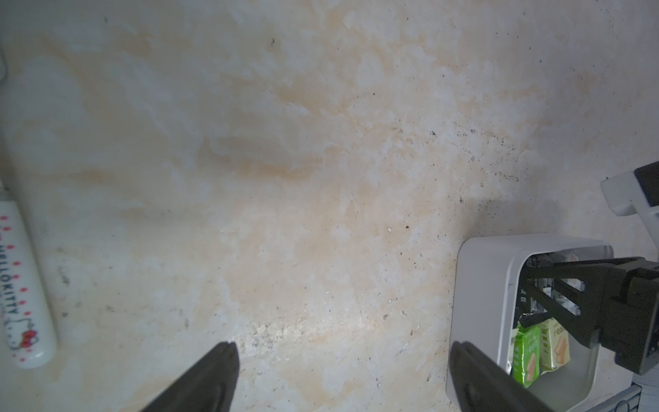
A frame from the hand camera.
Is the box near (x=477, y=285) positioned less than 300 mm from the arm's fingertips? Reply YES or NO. YES
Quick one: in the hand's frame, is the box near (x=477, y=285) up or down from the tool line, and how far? You'd move 7.3 cm down.
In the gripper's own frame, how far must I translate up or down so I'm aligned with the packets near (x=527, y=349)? Move the gripper 15.3 cm down.
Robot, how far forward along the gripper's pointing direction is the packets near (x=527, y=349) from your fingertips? Still 9.9 cm.
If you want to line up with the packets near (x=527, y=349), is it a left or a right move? Looks like right.
